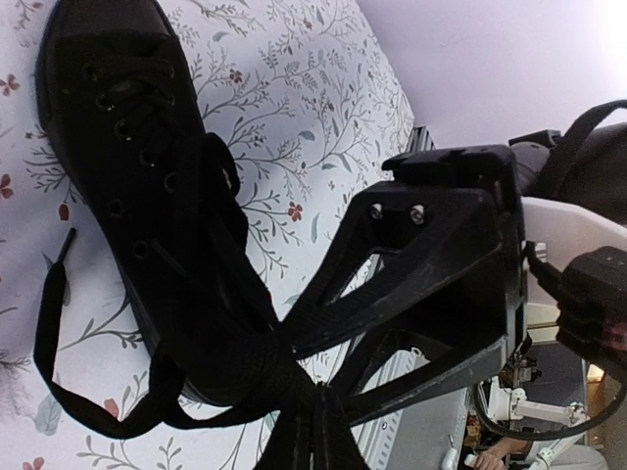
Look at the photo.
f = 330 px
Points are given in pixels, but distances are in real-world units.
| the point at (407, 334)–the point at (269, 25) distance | 308 millimeters |
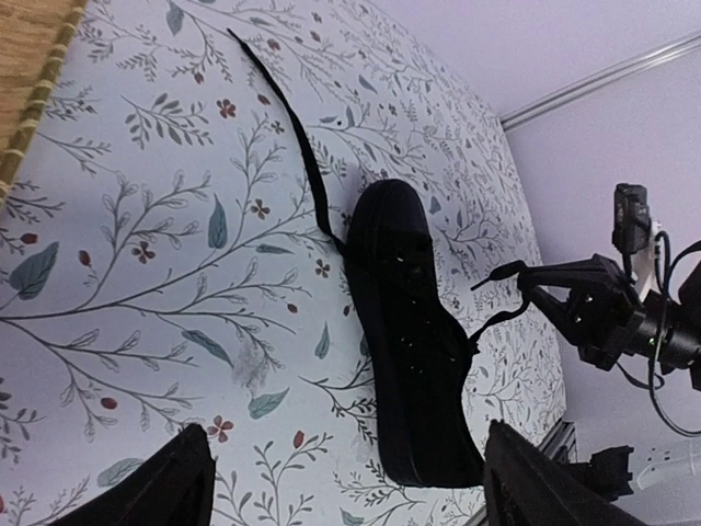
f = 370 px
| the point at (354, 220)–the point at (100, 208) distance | 177 millimeters |
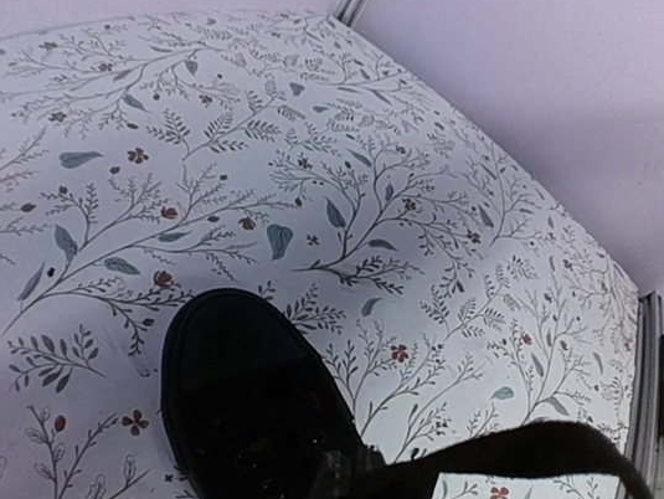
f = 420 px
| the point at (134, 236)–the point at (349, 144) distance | 239 millimeters |
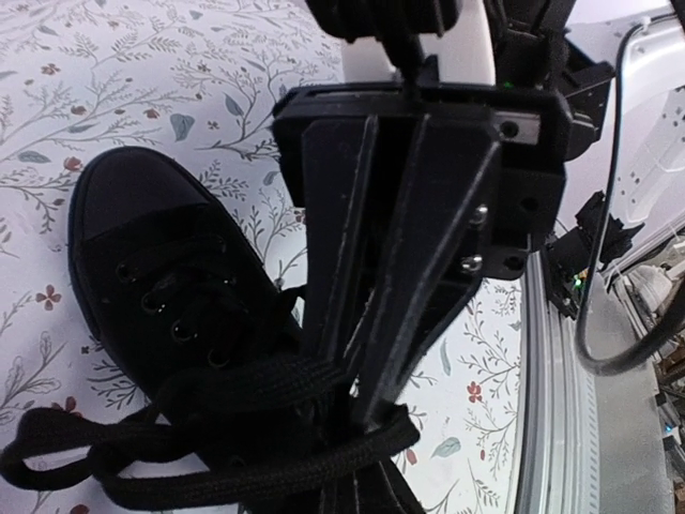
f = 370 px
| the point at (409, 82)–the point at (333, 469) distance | 110 millimeters |
